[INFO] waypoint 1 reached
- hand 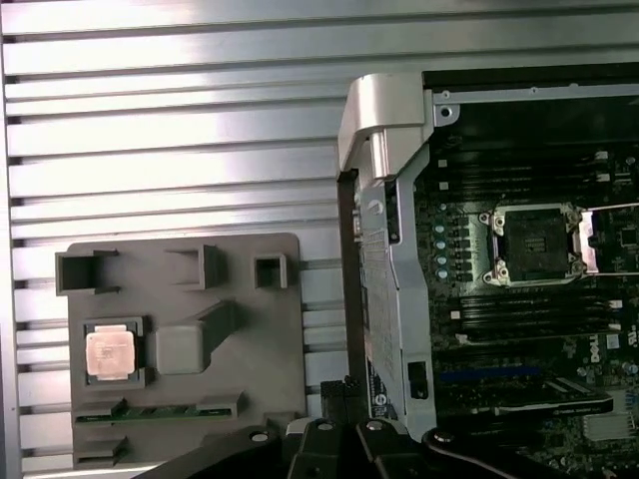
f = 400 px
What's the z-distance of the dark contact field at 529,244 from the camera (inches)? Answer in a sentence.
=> The depth is 14.4 inches.
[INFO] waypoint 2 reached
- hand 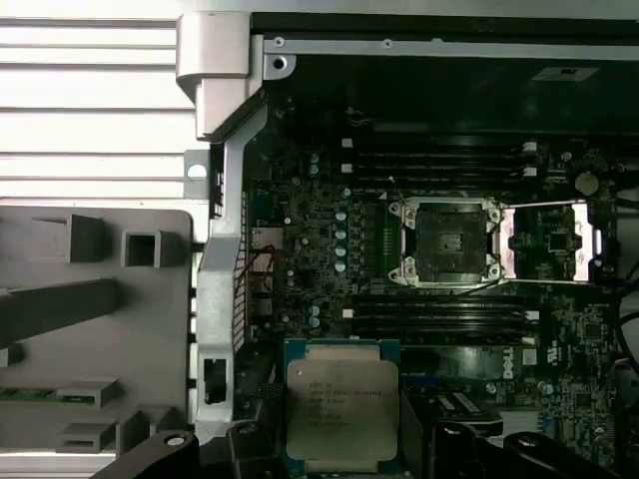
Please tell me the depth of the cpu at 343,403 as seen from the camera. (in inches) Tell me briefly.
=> Approximately 5.9 inches.
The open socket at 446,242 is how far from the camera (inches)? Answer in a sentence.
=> It's roughly 12.9 inches from the lens.
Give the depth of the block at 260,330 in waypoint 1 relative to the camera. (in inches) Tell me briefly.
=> 14.7 inches, roughly.
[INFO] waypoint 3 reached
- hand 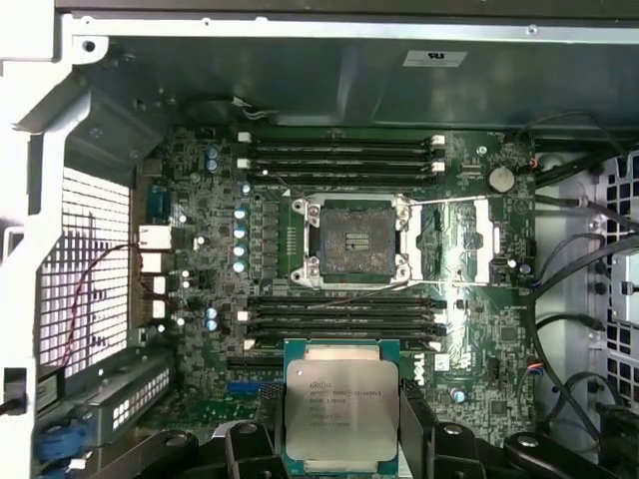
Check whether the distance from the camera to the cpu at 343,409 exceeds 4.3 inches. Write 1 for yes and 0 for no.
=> 1
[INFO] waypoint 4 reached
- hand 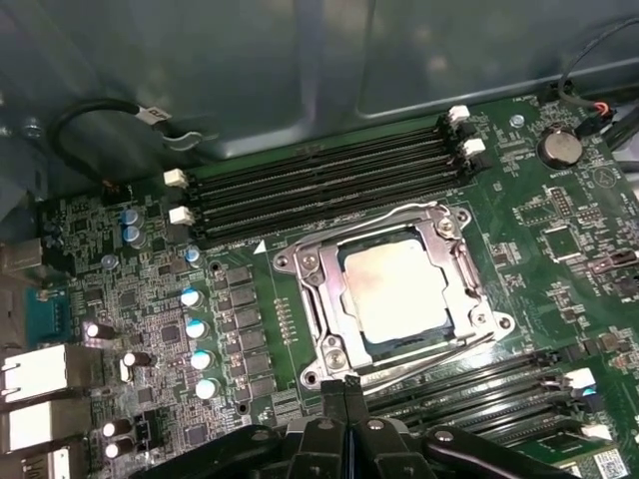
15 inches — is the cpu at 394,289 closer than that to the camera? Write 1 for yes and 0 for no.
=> 1
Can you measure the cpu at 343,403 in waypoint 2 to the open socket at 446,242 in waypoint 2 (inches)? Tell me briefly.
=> Looks like 8.3 inches.
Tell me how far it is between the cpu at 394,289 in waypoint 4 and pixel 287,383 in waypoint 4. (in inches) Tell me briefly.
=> approx 2.5 inches
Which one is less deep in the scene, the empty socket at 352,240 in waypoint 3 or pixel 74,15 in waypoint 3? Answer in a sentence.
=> Pixel 74,15 in waypoint 3 is closer.
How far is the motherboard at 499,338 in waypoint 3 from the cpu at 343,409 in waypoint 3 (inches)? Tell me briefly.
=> Straight line: 8.4 inches.
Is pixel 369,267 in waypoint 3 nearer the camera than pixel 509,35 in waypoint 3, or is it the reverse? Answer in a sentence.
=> Pixel 509,35 in waypoint 3 sits closer.
